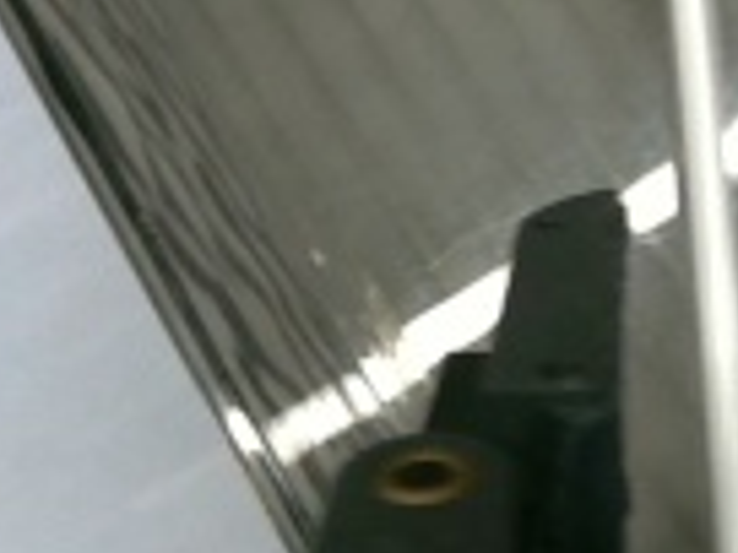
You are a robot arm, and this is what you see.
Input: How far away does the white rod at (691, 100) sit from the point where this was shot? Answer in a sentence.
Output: The camera is separated from the white rod at (691, 100) by 178 mm.
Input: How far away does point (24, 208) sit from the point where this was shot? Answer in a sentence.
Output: The camera is separated from point (24, 208) by 207 mm.
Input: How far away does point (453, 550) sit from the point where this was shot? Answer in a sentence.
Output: The camera is separated from point (453, 550) by 67 mm.
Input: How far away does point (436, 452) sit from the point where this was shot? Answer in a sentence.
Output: The camera is separated from point (436, 452) by 75 mm.
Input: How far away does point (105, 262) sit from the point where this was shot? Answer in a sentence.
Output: The camera is separated from point (105, 262) by 202 mm.
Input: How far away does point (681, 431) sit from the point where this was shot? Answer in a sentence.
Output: The camera is separated from point (681, 431) by 173 mm.
